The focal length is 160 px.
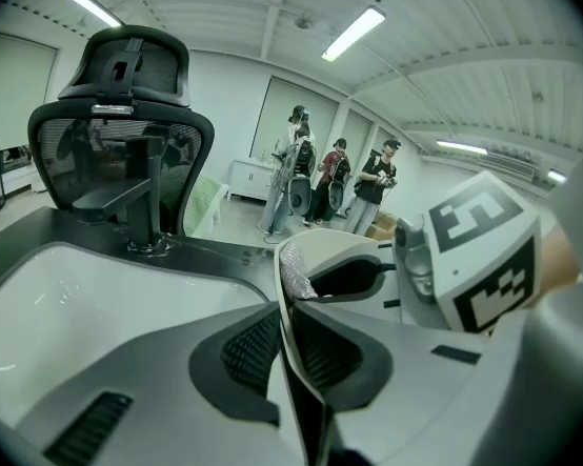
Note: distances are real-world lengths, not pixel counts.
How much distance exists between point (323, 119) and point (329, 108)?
300mm

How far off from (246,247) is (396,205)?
5.137 metres

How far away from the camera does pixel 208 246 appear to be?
0.279 metres

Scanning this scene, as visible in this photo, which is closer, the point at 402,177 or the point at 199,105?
the point at 199,105

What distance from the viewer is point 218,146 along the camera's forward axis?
2659mm

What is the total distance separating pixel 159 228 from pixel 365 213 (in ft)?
7.357

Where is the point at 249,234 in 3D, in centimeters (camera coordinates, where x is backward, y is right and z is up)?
(-197.4, -52.9, -1.6)

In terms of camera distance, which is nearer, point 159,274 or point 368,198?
point 159,274

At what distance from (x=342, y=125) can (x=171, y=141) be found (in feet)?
12.399

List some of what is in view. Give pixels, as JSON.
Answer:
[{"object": "scrubber", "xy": [297, 278]}, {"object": "black office chair", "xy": [124, 95]}]

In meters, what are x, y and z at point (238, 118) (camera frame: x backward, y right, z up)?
(-2.523, -1.014, 2.203)

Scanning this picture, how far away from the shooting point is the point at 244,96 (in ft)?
7.714

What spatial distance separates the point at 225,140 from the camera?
2.647 m

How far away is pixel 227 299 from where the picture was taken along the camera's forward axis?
0.217 metres

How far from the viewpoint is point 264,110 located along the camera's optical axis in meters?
2.643

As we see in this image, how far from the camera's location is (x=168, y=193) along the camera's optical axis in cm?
41.1

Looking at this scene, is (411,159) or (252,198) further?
(411,159)

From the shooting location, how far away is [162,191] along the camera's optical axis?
1.300 feet
